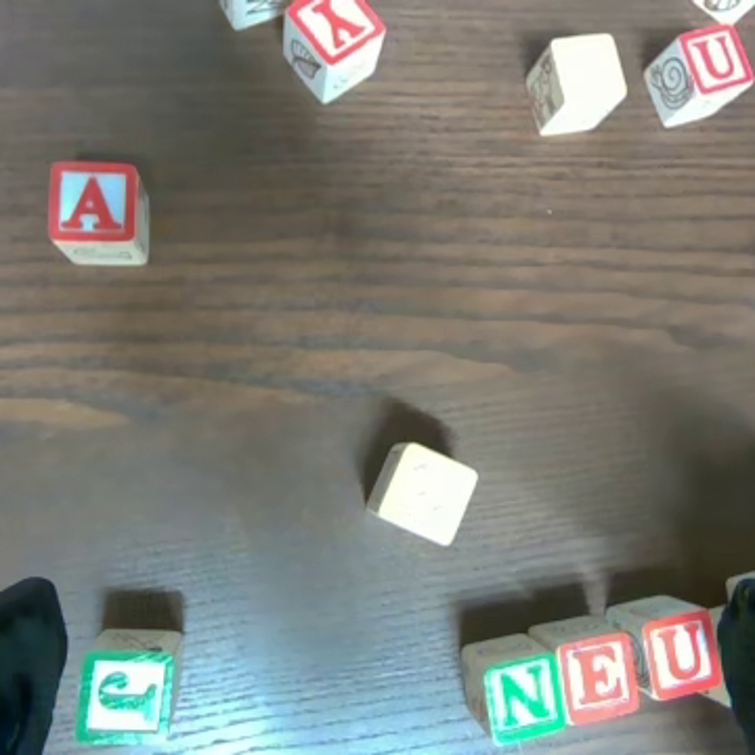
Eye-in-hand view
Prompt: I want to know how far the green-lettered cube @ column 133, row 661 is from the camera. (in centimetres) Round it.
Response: about 23 cm

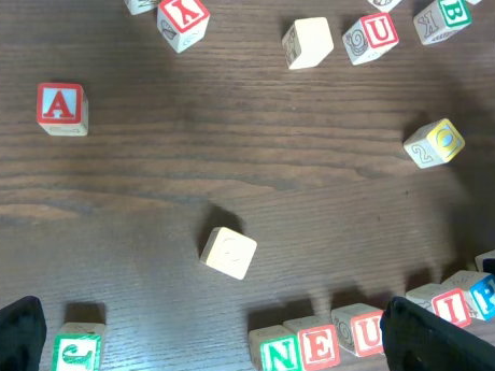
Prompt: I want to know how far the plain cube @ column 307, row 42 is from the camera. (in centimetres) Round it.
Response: about 29 cm

